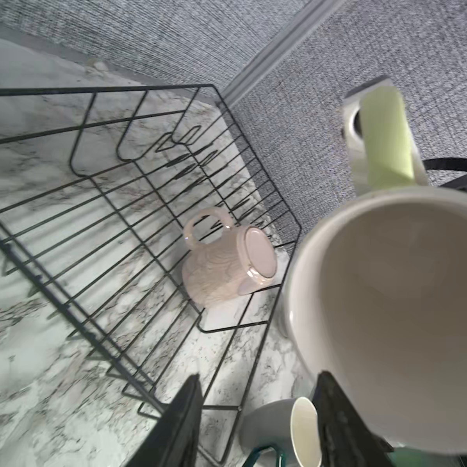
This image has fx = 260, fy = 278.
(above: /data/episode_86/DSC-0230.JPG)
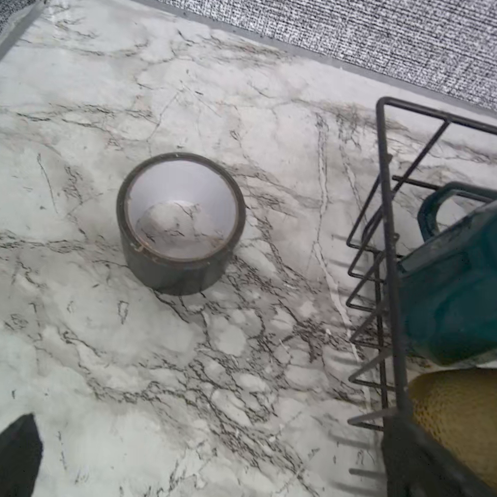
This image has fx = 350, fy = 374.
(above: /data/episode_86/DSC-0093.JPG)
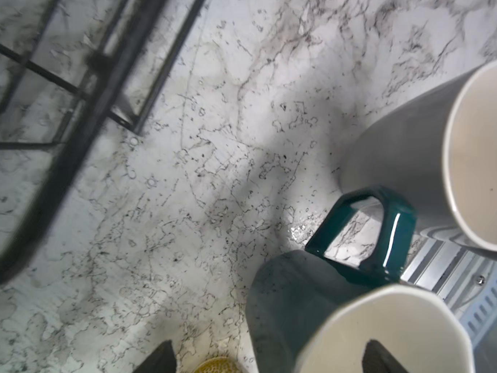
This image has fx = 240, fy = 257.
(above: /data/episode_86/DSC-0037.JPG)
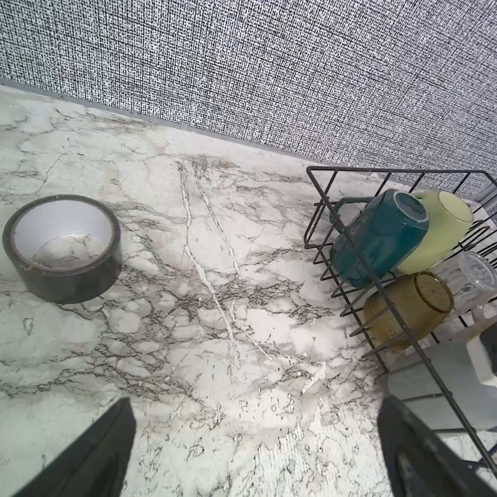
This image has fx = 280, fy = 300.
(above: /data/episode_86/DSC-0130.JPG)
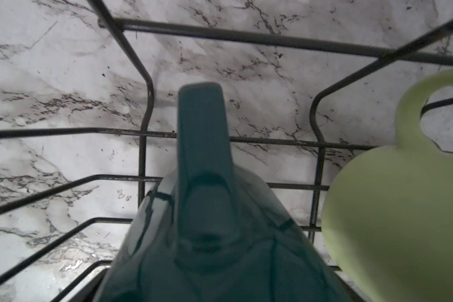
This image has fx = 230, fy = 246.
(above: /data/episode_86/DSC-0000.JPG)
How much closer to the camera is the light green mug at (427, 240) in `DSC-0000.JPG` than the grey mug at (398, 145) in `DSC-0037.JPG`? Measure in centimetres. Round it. 5 cm
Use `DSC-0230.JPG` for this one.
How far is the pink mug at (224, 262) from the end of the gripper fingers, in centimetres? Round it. ~25 cm
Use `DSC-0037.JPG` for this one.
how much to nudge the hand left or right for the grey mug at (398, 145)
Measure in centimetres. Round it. 7 cm to the right
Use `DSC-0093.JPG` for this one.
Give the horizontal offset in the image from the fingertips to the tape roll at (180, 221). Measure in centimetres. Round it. 2 cm to the left
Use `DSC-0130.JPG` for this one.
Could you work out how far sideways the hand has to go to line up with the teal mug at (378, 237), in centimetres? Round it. 15 cm to the right
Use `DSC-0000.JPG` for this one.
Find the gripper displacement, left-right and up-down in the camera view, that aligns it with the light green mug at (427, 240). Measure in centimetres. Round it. 8 cm to the right, 2 cm up
